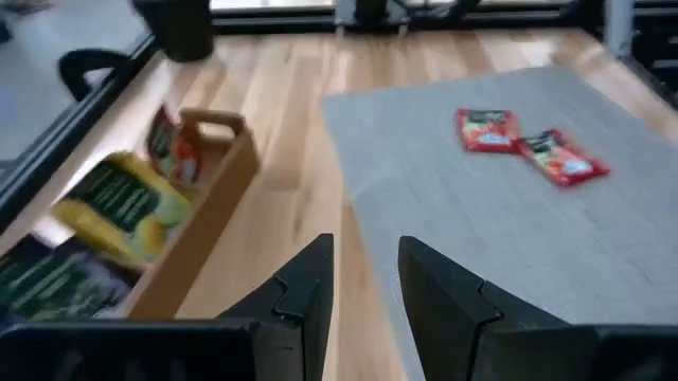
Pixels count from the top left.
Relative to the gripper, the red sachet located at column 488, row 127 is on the right.
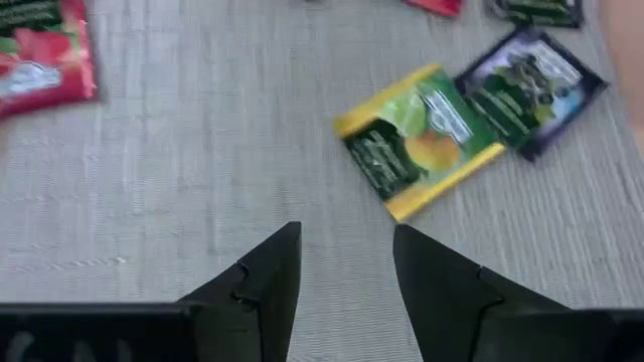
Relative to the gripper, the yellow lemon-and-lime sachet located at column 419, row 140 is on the right.
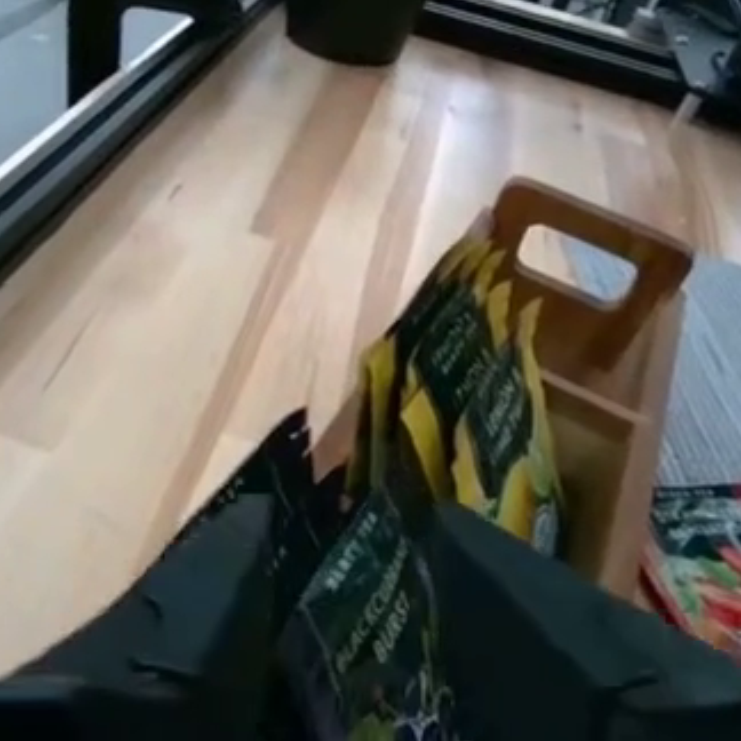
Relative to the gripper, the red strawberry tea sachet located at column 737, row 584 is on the right.
